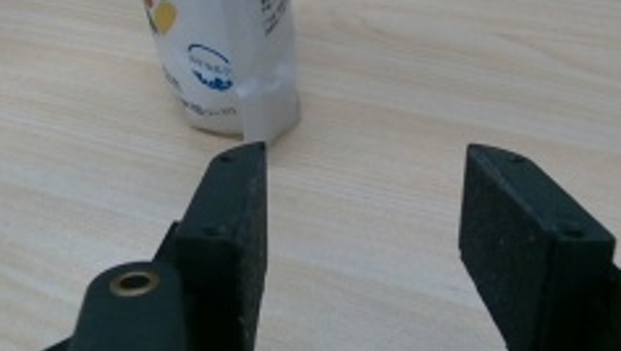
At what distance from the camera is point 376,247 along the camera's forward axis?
0.18m

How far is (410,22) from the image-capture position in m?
0.27

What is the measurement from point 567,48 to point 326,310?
175 mm

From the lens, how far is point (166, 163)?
0.681ft

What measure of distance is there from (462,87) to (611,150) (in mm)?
62

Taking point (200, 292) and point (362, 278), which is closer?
point (200, 292)

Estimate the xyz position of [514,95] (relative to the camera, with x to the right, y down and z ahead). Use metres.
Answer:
(0.084, -0.033, 0.233)

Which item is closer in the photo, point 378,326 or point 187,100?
point 378,326

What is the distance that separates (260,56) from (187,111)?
0.152ft

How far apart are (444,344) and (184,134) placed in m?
0.12

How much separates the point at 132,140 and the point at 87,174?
0.02 meters

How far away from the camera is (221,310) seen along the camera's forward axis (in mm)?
74

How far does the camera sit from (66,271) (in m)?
0.18

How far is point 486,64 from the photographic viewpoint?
24.9cm

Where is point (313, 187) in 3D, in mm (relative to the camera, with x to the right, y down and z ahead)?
(1, 4, 198)

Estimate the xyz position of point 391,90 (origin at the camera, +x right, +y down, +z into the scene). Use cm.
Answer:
(3.4, -3.6, 23.6)

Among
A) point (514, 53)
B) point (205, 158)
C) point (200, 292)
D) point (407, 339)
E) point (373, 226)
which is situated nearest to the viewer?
point (200, 292)

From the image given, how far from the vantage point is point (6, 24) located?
277 millimetres

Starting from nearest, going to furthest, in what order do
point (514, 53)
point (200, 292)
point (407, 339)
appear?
point (200, 292)
point (407, 339)
point (514, 53)

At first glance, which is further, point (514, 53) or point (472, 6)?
point (472, 6)

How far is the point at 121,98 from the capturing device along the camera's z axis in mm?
235

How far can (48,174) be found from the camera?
20.5 cm
